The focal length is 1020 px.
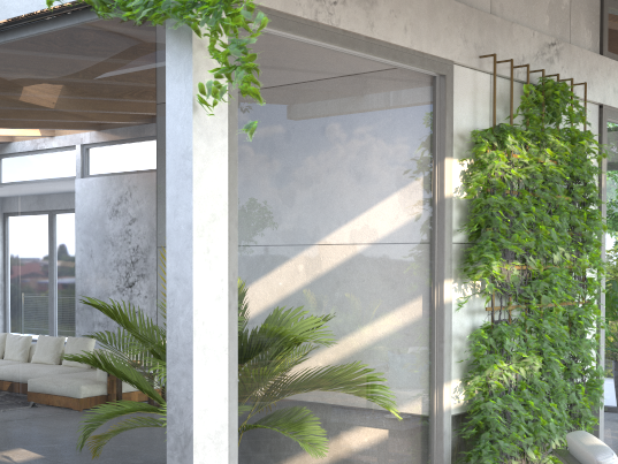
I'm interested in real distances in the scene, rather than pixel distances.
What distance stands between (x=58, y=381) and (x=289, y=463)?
113cm

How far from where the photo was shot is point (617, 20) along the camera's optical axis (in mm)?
7533

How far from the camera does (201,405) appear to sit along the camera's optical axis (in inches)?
158

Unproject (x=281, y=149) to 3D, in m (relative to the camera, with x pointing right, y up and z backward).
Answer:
(-0.12, 0.36, -4.52)

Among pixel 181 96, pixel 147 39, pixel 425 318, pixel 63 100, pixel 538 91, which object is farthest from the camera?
pixel 538 91

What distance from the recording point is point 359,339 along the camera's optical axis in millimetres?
4971

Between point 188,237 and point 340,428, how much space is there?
1381 mm

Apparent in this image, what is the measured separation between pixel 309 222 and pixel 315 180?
0.67 ft

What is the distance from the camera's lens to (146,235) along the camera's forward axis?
4.29m

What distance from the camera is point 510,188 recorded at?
581cm

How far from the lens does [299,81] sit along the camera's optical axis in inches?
182

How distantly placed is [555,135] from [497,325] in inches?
47.7

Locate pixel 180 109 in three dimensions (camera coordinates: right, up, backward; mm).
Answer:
(-511, 482, -4045)

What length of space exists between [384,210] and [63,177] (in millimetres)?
1597

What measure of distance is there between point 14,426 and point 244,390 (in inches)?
51.5

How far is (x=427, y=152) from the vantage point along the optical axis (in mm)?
5485

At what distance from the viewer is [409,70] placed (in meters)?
5.35

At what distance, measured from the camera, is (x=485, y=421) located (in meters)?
5.64

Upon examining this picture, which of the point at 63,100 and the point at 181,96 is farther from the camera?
the point at 63,100

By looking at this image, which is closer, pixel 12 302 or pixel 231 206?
pixel 231 206

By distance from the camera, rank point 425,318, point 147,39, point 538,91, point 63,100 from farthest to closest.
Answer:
point 538,91 → point 425,318 → point 63,100 → point 147,39

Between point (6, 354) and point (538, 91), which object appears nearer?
point (6, 354)

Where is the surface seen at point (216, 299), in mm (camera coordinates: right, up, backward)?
(-371, -273, -4087)
